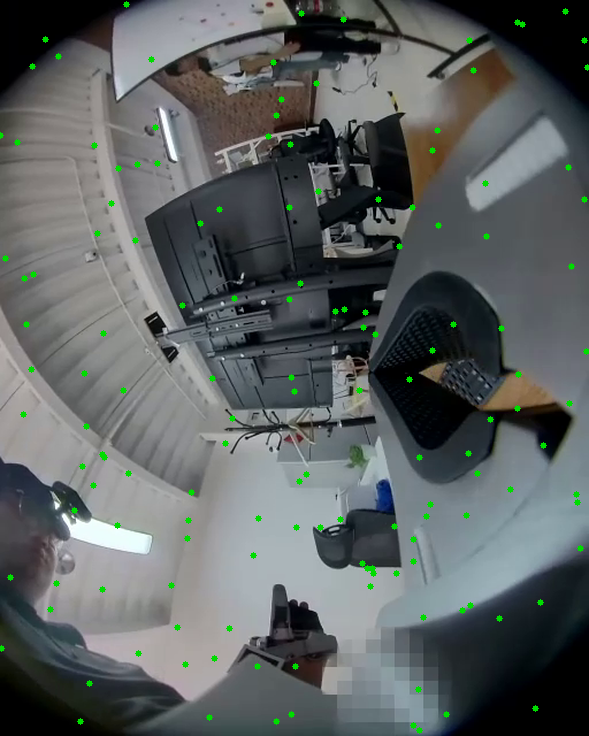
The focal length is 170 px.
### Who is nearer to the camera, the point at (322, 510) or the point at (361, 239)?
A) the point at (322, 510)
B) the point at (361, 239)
B

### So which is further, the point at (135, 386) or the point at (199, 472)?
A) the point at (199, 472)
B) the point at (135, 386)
A

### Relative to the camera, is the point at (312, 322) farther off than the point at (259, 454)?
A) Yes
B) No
B

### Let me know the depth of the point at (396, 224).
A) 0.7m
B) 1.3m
B

